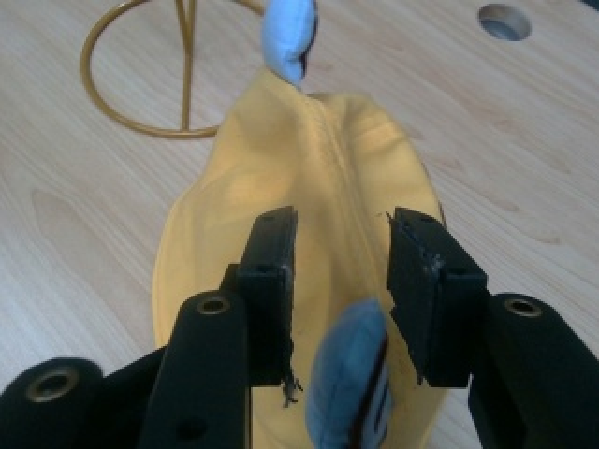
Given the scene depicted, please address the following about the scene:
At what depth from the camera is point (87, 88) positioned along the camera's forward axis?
0.298m

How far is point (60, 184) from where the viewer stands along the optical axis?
266 millimetres

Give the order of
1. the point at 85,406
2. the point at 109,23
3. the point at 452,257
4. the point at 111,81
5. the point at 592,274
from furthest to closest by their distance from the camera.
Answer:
1. the point at 109,23
2. the point at 111,81
3. the point at 592,274
4. the point at 452,257
5. the point at 85,406

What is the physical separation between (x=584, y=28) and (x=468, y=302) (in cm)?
42.5

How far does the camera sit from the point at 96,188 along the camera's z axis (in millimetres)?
266

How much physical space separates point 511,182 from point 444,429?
17.6 cm

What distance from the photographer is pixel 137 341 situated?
22.7cm

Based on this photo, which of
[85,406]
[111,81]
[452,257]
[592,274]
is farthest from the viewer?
[111,81]

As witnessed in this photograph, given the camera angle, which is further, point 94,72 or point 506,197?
point 94,72

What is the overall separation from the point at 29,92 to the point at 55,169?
0.242 ft

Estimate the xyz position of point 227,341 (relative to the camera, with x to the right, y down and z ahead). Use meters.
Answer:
(-0.011, 0.018, 0.062)

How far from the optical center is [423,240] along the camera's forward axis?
0.086 metres

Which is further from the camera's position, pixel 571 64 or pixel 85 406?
pixel 571 64

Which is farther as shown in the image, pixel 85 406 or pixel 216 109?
pixel 216 109

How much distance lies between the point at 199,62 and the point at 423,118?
0.591 ft

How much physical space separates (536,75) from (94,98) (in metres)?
0.353

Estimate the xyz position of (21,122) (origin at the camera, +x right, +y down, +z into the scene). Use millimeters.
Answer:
(-194, -71, 284)

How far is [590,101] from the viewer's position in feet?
1.086

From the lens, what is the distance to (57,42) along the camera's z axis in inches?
12.51

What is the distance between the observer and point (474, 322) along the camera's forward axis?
0.075 metres

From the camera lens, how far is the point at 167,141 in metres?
0.286

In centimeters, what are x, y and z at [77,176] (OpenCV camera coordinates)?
(-14.6, -3.2, 26.9)

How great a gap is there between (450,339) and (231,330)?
42 mm
